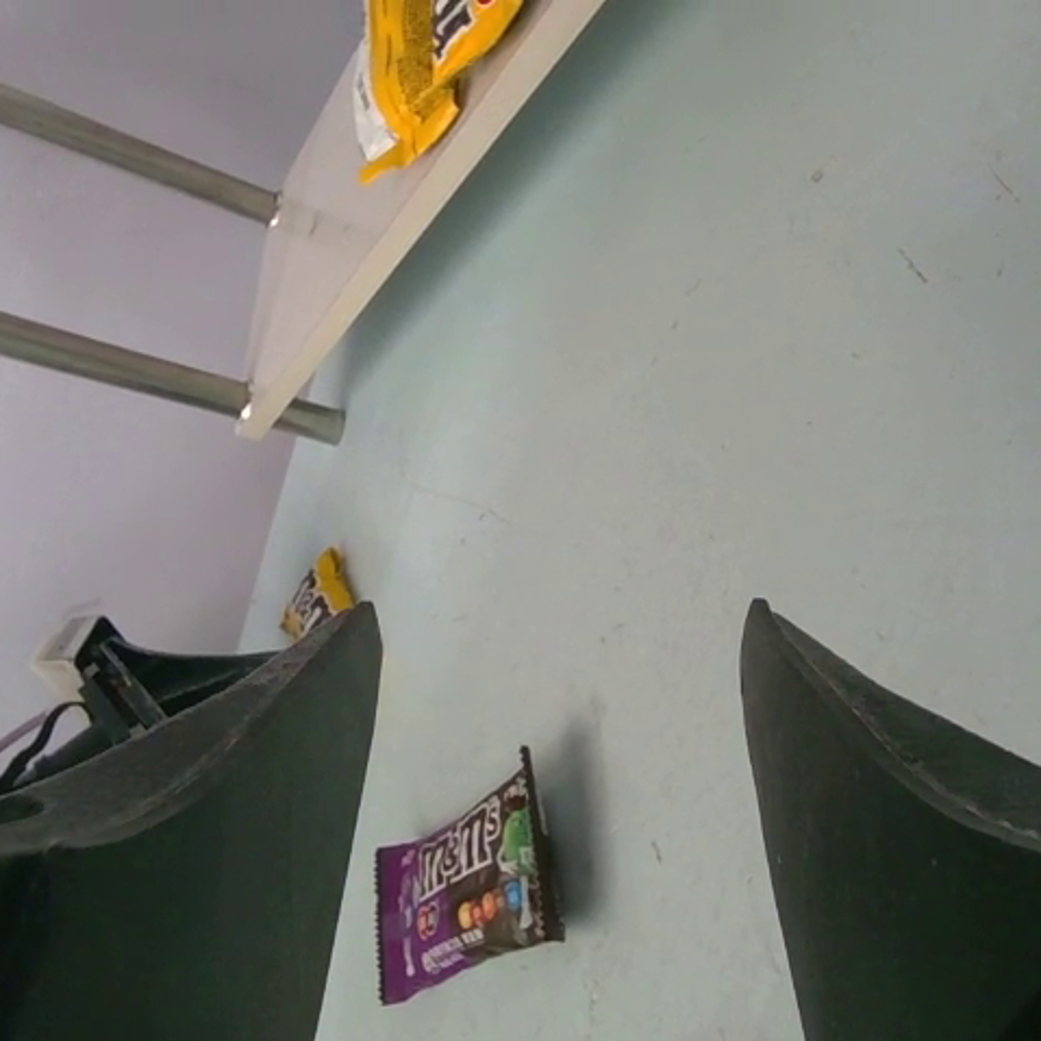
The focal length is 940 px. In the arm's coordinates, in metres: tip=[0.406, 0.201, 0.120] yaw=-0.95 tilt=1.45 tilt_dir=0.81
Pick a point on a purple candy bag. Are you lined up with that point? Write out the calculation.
Purple candy bag: at (466, 881)
Spot straight below the gripper: (977, 721)
Error right in the picture ≈ -0.203 m
Error up in the picture ≈ -0.018 m
Picture right, in the arm's axes = (cos(yaw), sin(yaw)) = (cos(-0.95), sin(-0.95)) = (0.582, -0.813)
Picture up, in the arm's axes = (-sin(yaw), cos(yaw)) = (0.813, 0.582)
Move = error right · picture right + error up · picture up = -0.203 · (0.582, -0.813) + (-0.018) · (0.813, 0.582) = (-0.133, 0.155) m
Target = tip + move = (0.406, 0.201) + (-0.133, 0.155) = (0.273, 0.356) m
Distance to move = √((-0.133)² + 0.155²) = 0.204 m
Lined up (within 0.02 m)? 0.204 ≥ 0.02, so no
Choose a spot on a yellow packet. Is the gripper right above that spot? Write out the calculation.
Yellow packet: at (311, 596)
Spot straight below the gripper: (977, 721)
Error right in the picture ≈ -0.400 m
Error up in the picture ≈ 0.156 m
Picture right, in the arm's axes = (cos(yaw), sin(yaw)) = (cos(-0.95), sin(-0.95)) = (0.582, -0.813)
Picture up, in the arm's axes = (-sin(yaw), cos(yaw)) = (0.813, 0.582)
Move = error right · picture right + error up · picture up = -0.400 · (0.582, -0.813) + 0.156 · (0.813, 0.582) = (-0.106, 0.416) m
Target = tip + move = (0.406, 0.201) + (-0.106, 0.416) = (0.300, 0.617) m
Distance to move = √((-0.106)² + 0.416²) = 0.429 m
Lined up (within 0.02 m)? 0.429 ≥ 0.02, so no
